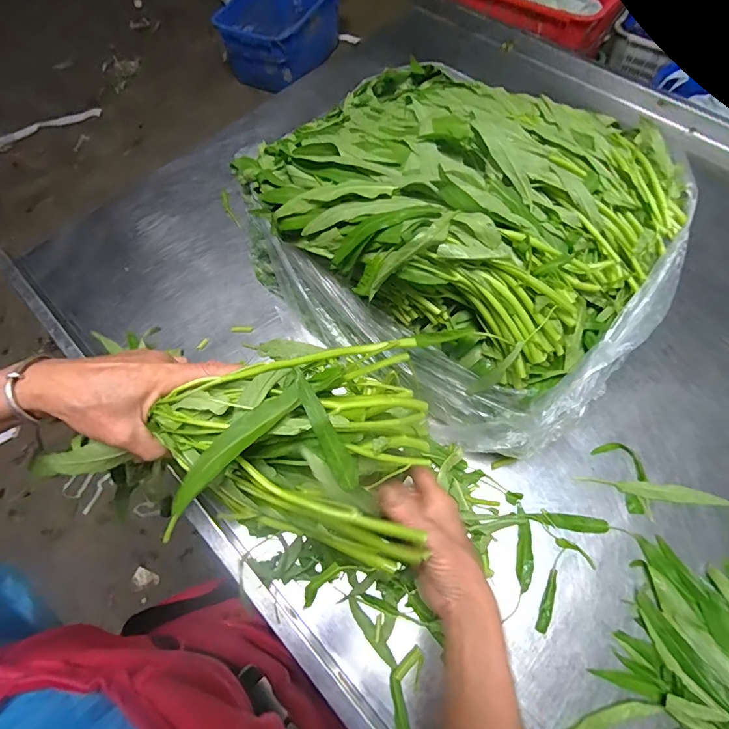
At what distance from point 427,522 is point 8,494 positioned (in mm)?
1518

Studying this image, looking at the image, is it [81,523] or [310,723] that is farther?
[81,523]

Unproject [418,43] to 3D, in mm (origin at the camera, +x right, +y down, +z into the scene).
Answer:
(121, -723, 917)

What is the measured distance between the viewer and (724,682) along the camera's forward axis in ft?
1.374

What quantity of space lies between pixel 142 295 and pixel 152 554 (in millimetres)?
895

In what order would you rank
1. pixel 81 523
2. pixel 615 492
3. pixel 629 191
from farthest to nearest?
pixel 81 523, pixel 615 492, pixel 629 191

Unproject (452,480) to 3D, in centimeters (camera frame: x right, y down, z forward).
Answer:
(11.4, 14.9, 52.6)

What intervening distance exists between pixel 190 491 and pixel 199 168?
2.434 ft

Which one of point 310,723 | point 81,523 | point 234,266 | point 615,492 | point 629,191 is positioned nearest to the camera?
point 310,723

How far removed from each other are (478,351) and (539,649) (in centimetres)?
34.4

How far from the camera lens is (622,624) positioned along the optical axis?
1.511 feet

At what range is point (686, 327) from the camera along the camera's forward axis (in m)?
0.602

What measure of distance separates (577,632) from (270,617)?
34.9cm

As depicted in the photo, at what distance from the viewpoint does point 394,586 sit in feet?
1.592

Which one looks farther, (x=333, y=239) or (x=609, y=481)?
(x=609, y=481)

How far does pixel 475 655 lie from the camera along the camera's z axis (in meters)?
0.299

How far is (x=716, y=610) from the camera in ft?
1.445

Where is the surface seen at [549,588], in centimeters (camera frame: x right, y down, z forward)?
(21.8, 26.5, 48.2)

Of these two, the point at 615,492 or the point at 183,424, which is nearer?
the point at 183,424

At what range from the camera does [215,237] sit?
732 millimetres

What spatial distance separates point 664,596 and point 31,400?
2.108 ft

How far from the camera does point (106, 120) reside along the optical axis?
1.877 meters

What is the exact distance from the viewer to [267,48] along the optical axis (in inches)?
70.49
